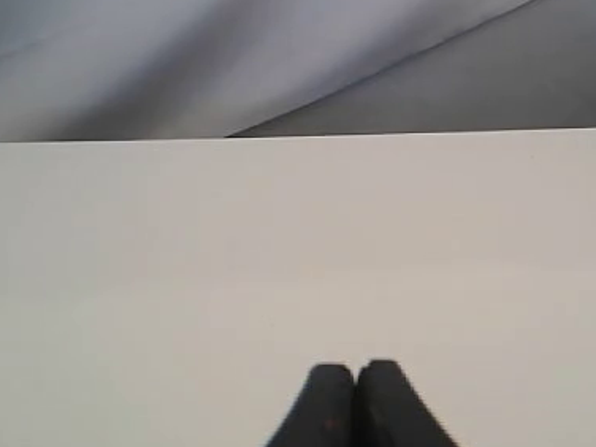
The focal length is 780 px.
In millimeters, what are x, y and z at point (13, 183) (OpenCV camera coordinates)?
(-220, -31, 626)

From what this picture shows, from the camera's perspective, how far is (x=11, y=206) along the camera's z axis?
0.592 m

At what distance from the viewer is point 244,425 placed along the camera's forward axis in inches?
15.18

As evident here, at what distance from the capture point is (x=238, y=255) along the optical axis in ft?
1.715

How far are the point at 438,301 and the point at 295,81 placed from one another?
53.1 cm

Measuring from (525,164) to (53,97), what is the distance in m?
0.567

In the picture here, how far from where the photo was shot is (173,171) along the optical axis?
639 mm

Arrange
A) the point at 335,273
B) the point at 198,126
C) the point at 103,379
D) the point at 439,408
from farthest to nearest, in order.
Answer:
1. the point at 198,126
2. the point at 335,273
3. the point at 103,379
4. the point at 439,408

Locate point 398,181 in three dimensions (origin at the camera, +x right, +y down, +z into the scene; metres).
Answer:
(0.079, -0.033, 0.611)

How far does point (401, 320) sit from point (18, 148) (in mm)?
394

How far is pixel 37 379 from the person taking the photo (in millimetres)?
423

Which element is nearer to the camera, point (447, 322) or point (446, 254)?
point (447, 322)

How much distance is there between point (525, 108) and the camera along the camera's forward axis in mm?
983

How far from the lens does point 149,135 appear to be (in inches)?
38.04

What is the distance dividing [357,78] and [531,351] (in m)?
0.579

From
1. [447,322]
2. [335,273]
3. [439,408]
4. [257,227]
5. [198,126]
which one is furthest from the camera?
[198,126]

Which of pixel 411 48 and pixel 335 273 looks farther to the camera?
pixel 411 48

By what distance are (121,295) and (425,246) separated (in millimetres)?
201

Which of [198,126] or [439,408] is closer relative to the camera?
[439,408]

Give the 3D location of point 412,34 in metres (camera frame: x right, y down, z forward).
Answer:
(0.136, -0.224, 0.922)

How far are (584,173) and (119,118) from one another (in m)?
0.562

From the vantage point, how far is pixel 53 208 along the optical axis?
0.588 metres

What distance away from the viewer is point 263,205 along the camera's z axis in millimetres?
583
